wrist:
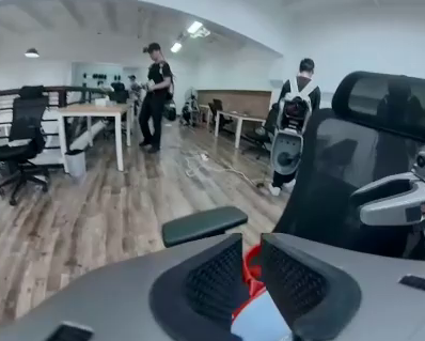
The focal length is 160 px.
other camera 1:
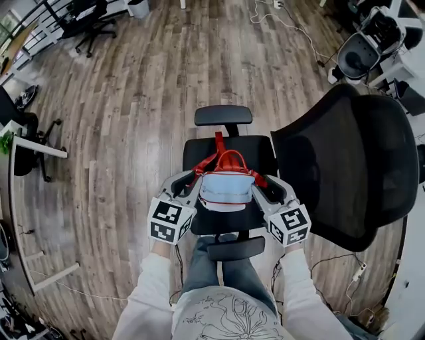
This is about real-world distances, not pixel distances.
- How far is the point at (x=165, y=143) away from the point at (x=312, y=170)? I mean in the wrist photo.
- Roughly 340.0 cm.
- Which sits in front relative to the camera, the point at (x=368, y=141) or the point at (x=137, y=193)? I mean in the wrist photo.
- The point at (x=368, y=141).
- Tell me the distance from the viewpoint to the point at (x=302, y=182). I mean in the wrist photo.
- Roughly 45.5 cm.
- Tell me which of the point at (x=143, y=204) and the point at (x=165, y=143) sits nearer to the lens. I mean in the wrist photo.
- The point at (x=143, y=204).
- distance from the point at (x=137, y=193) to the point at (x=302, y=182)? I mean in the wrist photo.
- Roughly 168.5 cm.
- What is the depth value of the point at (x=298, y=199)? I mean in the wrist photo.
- Roughly 45.9 cm.
